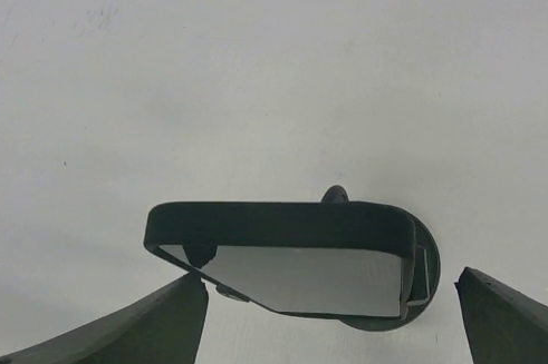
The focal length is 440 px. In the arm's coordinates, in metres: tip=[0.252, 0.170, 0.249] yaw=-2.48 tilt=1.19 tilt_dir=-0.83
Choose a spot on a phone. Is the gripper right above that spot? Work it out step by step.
Phone: pixel (291, 254)
Going straight down, the gripper lands at: (331, 279)
Gap right in the picture ≈ -0.005 m
Gap up in the picture ≈ 0.001 m
Picture right, in the arm's axes = (cos(yaw), sin(yaw)) = (cos(-2.48), sin(-2.48)) = (-0.789, -0.614)
Picture up, in the arm's axes = (-sin(yaw), cos(yaw)) = (0.614, -0.789)
Move = gap right × picture right + gap up × picture up = -0.005 × (-0.789, -0.614) + 0.001 × (0.614, -0.789) = (0.005, 0.002) m
Target = tip + move = (0.252, 0.170) + (0.005, 0.002) = (0.257, 0.172) m
Length of the move = √(0.005² + 0.002²) = 0.005 m
Lined up (within 0.02 m)? 0.005 < 0.02, so yes
